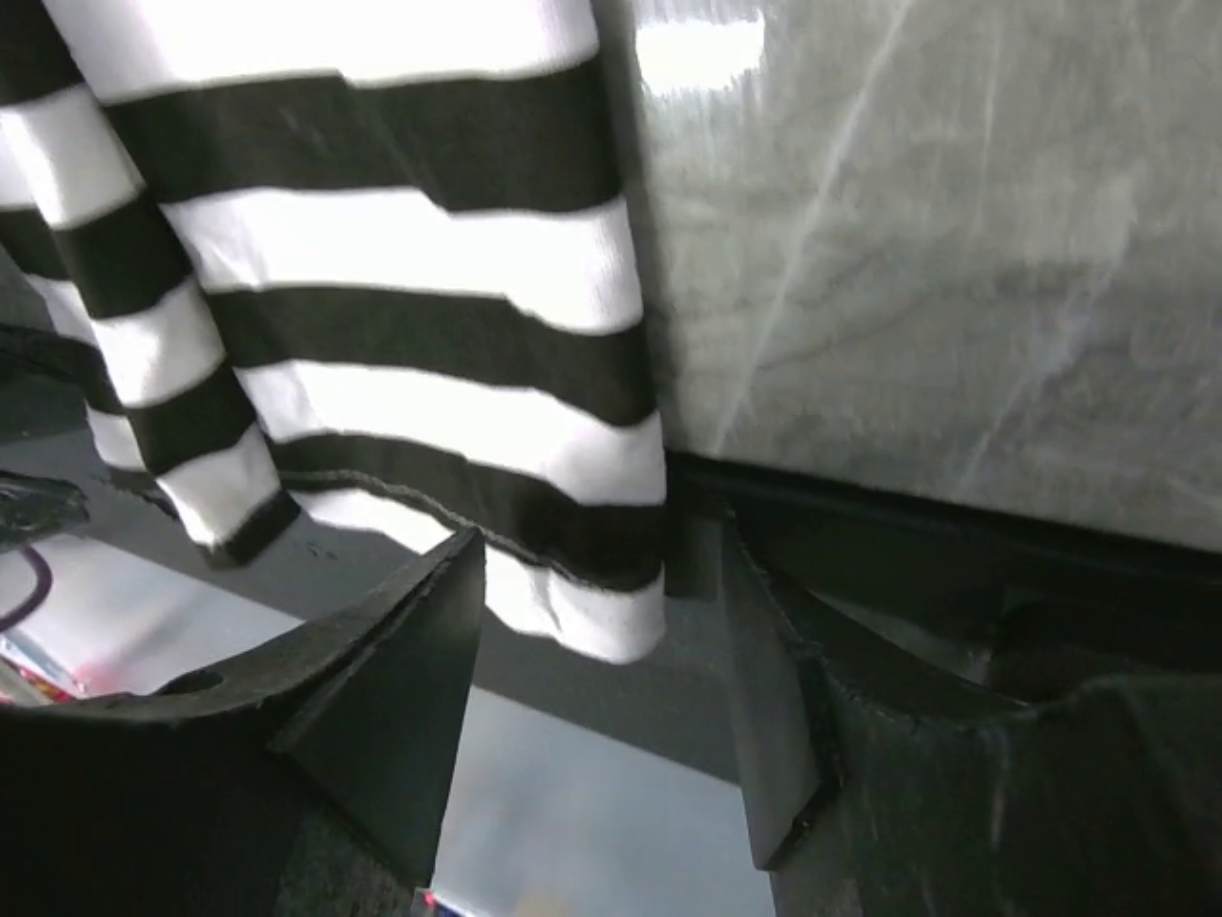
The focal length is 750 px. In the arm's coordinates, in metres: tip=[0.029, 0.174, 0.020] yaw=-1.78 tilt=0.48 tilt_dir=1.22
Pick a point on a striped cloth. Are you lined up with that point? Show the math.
Striped cloth: at (319, 234)
Going straight down, the gripper lands at: (599, 548)
Error right in the image ≈ -0.063 m
Error up in the image ≈ 0.049 m
Image right, in the arm's axes = (cos(yaw), sin(yaw)) = (cos(-1.78), sin(-1.78)) = (-0.208, -0.978)
Image up, in the arm's axes = (-sin(yaw), cos(yaw)) = (0.978, -0.208)
Move = error right × image right + error up × image up = -0.063 × (-0.208, -0.978) + 0.049 × (0.978, -0.208) = (0.061, 0.051) m
Target = tip + move = (0.029, 0.174) + (0.061, 0.051) = (0.090, 0.225) m
Distance to move = √(0.061² + 0.051²) = 0.080 m
Lined up (within 0.02 m)? 0.080 ≥ 0.02, so no
